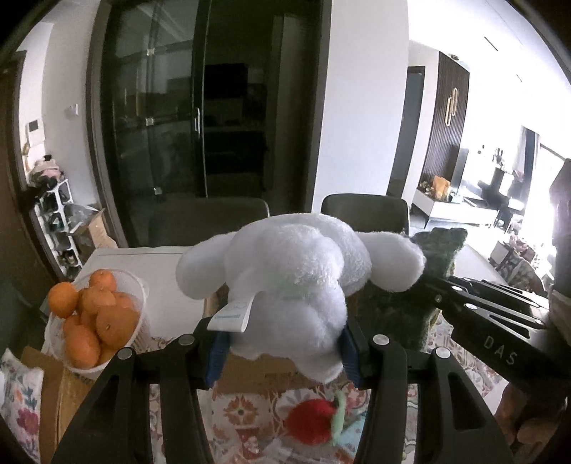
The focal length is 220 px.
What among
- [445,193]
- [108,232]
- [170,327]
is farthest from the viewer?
[445,193]

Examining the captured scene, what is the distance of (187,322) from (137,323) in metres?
0.114

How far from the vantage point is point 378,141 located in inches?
50.66

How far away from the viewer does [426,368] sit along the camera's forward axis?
0.060 metres

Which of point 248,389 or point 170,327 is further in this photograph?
point 170,327

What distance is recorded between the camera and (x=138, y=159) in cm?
120.0

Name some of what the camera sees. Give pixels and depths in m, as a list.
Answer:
- red-and-green plush strawberry (314, 425): 0.207 m
- fluffy white plush toy (293, 286): 0.089 m

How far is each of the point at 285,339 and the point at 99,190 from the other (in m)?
1.754

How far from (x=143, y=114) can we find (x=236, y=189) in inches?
35.32

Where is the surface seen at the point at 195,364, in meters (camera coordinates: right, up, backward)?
(-0.032, -0.045, -0.067)

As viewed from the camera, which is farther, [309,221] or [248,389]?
[248,389]

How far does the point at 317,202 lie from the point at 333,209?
0.842 metres

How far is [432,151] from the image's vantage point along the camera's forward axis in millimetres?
2129

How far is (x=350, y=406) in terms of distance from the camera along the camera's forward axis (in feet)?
0.891

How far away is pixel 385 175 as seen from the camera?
1.449m

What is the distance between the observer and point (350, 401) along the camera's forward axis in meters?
0.280

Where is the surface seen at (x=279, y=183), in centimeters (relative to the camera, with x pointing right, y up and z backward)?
(-2.8, 44.5, -162.0)

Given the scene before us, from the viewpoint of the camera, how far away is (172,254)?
1.827 ft
